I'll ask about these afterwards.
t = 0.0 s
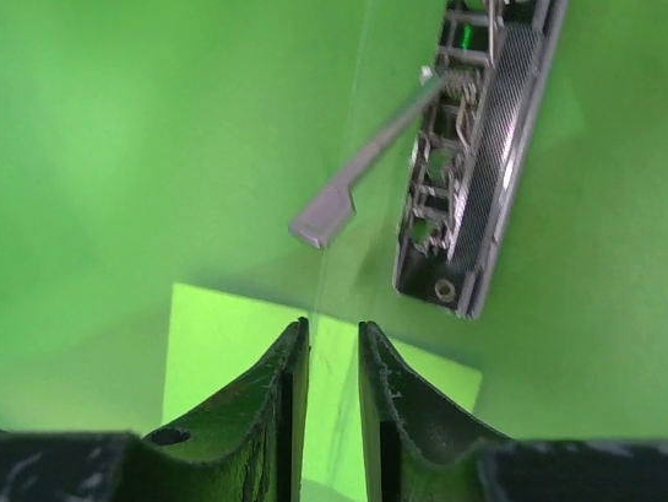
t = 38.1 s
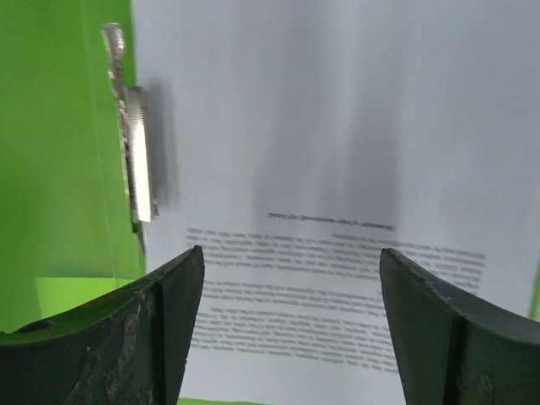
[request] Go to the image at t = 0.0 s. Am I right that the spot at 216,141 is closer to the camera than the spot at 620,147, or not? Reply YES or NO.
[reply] NO.
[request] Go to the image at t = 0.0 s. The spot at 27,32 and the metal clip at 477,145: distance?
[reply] Approx. 17.1 cm.
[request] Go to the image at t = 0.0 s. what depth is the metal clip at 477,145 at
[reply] Approx. 15.1 cm.
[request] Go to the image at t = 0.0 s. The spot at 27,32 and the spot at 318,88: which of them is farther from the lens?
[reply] The spot at 27,32.
